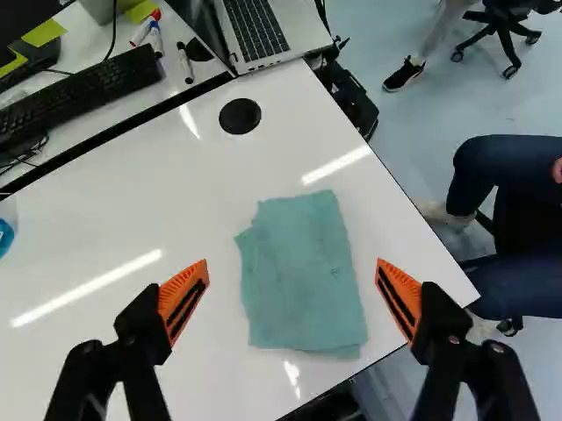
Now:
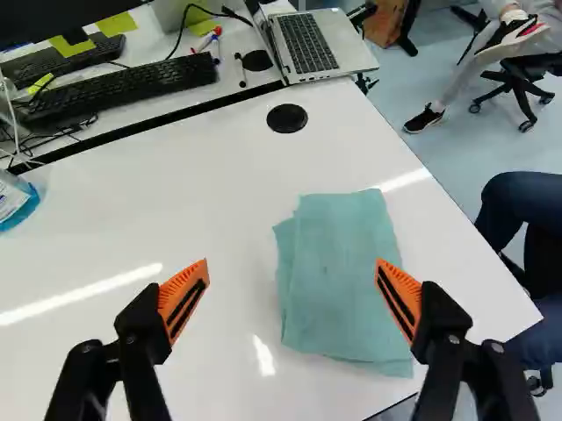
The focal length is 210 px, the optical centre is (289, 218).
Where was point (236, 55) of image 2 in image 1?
[179, 45]
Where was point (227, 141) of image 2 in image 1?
[182, 149]
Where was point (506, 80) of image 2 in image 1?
[489, 20]
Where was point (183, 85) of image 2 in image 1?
[128, 88]
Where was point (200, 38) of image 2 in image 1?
[138, 26]
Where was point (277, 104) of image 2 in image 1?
[228, 100]
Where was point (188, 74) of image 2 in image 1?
[130, 77]
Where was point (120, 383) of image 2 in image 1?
[120, 384]
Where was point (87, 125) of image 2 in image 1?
[39, 149]
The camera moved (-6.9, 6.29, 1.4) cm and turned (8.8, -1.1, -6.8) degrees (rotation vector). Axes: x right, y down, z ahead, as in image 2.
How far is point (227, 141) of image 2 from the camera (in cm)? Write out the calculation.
Same point in image 1: (182, 149)
Lens distortion: small
Without the rotation = (182, 149) rotated by (-8.8, 1.1, 6.8) degrees = (198, 172)
Disparity in y = 172 − 141 = 31 px
Pixels from centre = 172 − 218 = -46 px
Depth = (focal length × move down − pixels from centre × move ahead) / disparity = (210 × 6.29 − (-46) × 1.4) / 31 = (1320.9 − (-64.4)) / 31 = 1385.3 / 31 = 44.7 cm
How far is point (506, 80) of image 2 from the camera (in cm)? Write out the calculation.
Same point in image 1: (489, 20)
Lens distortion: too large to triangulate
Depth by eye ≈ 140.4 cm
